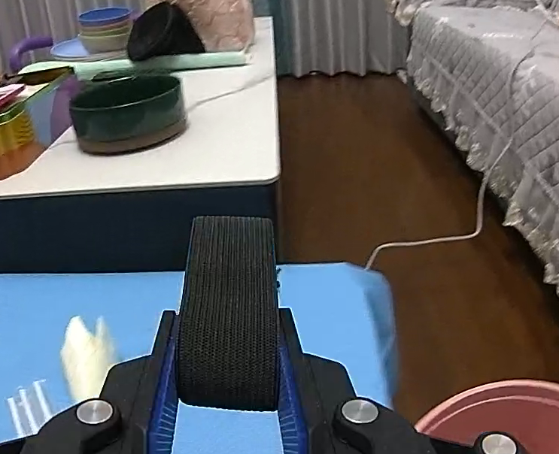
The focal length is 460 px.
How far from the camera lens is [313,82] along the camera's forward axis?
6.944ft

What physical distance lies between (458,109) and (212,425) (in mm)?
1158

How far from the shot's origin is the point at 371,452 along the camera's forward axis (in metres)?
0.069

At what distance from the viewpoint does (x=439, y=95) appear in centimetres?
135.7

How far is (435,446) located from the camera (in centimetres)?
7.5

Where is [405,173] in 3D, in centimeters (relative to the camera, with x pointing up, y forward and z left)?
(15.5, 132.4, -37.2)

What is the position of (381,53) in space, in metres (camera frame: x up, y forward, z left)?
(0.851, 2.149, -0.524)

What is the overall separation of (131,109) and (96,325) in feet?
0.760

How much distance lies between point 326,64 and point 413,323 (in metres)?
1.673

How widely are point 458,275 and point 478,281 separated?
0.153 feet

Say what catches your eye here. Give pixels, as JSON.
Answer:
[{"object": "black band", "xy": [227, 314]}]

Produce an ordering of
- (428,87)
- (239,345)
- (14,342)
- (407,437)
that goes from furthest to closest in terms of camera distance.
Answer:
(428,87) → (14,342) → (239,345) → (407,437)

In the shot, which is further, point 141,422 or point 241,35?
point 241,35

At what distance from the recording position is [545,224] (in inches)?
31.14

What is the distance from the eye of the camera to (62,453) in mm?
62

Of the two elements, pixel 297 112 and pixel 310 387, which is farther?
pixel 297 112

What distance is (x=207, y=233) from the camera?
130 millimetres

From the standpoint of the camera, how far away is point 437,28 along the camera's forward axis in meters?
1.299
